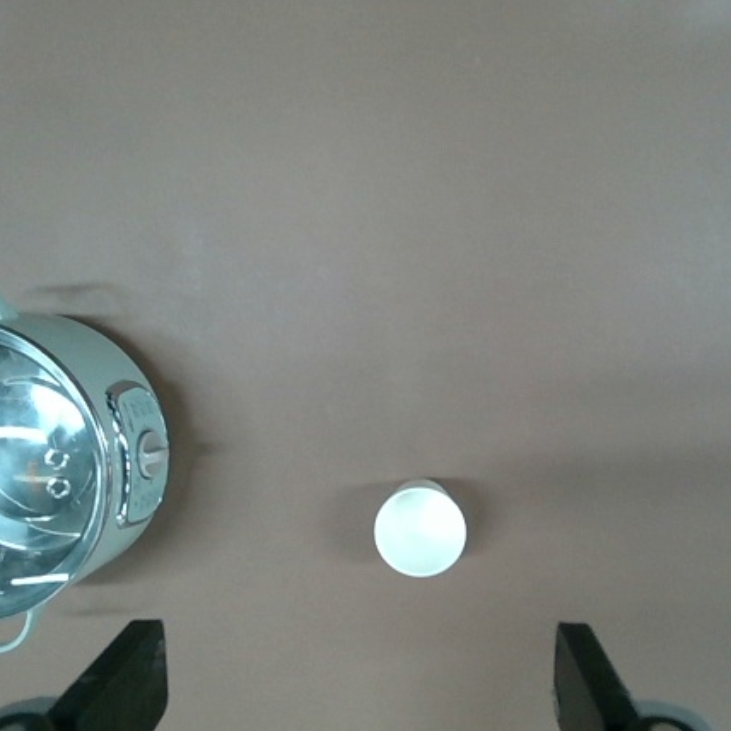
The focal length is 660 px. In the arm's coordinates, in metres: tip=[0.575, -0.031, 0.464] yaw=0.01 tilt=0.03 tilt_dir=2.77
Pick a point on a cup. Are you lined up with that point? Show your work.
Cup: at (421, 528)
Going straight down, the gripper lands at: (405, 436)
Gap right in the picture ≈ 0.014 m
Gap up in the picture ≈ -0.066 m
Picture right, in the arm's axes = (cos(yaw), sin(yaw)) = (cos(0.01), sin(0.01)) = (1.000, 0.010)
Picture up, in the arm's axes = (-sin(yaw), cos(yaw)) = (-0.010, 1.000)
Move = gap right × picture right + gap up × picture up = 0.014 × (1.000, 0.010) + (-0.066) × (-0.010, 1.000) = (0.015, -0.066) m
New position = tip + move = (0.575, -0.031) + (0.015, -0.066) = (0.590, -0.097) m
Distance to move = √(0.015² + (-0.066)²) = 0.068 m
Lined up (within 0.02 m)? 0.068 ≥ 0.02, so no
